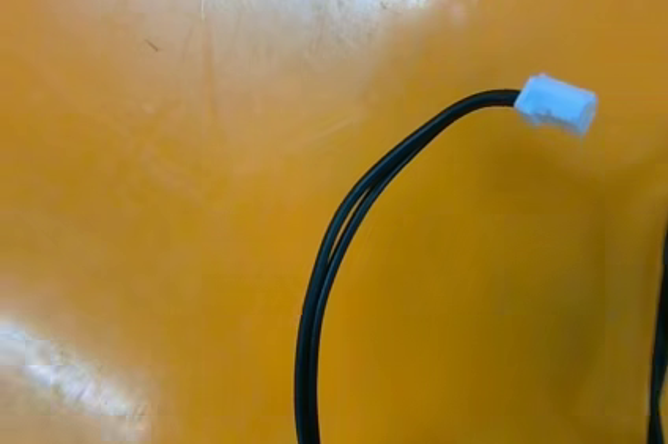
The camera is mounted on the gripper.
The range from the camera to the white plug at (539, 99) is eleven centimetres.
